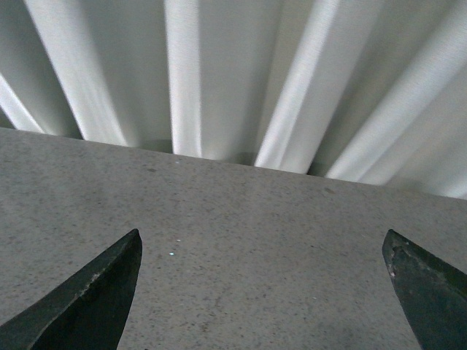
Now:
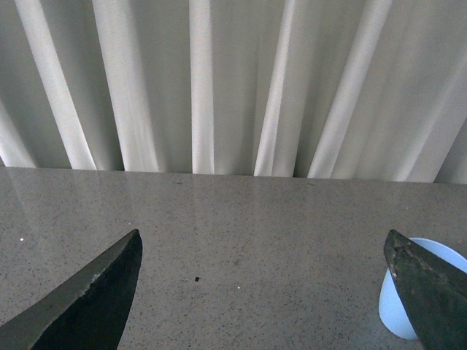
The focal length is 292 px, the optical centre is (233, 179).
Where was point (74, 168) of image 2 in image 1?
[16, 128]
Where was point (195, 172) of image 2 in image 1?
[175, 152]
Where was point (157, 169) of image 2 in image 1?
[124, 143]
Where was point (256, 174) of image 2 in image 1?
[258, 165]
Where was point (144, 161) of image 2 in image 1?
[106, 132]
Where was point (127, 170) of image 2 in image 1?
[84, 138]
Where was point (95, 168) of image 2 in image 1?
[41, 131]
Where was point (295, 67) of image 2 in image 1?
[346, 28]
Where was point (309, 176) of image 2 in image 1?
[330, 176]
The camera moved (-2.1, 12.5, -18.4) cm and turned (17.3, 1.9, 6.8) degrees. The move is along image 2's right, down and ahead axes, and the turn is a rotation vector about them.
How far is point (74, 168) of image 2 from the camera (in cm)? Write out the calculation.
Match in image 1: (16, 128)
Lens distortion: small
Without the rotation = (16, 128) rotated by (-17.3, -1.9, -6.8) degrees = (0, 244)
Disparity in y = 244 - 168 = 76 px
Pixels from centre = 244 - 179 = 65 px
Depth = (focal length * move down - pixels from centre * move ahead) / disparity = (292 * 12.5 - 65 * (-18.4)) / 76 = (3650 - (-1196)) / 76 = 4846 / 76 = 63.8 cm
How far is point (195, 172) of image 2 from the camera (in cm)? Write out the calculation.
Match in image 1: (175, 152)
Lens distortion: small
Without the rotation = (175, 152) rotated by (-17.3, -1.9, -6.8) degrees = (166, 249)
Disparity in y = 249 - 172 = 77 px
Pixels from centre = 249 - 179 = 70 px
Depth = (focal length * move down - pixels from centre * move ahead) / disparity = (292 * 12.5 - 70 * (-18.4)) / 77 = (3650 - (-1288)) / 77 = 4938 / 77 = 64.1 cm
